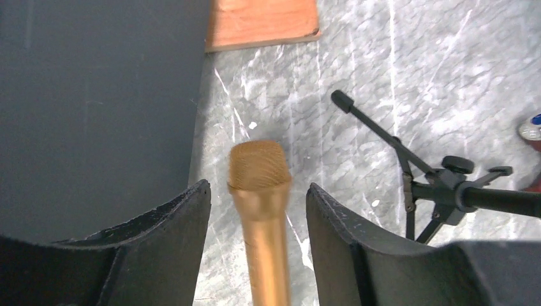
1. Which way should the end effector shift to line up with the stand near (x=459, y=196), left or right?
Right for the stand near (x=459, y=196).
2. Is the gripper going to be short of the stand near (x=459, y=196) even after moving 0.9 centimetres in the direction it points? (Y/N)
Y
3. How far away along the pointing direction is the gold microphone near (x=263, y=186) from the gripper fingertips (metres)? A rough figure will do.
The gold microphone near (x=263, y=186): 0.02 metres.
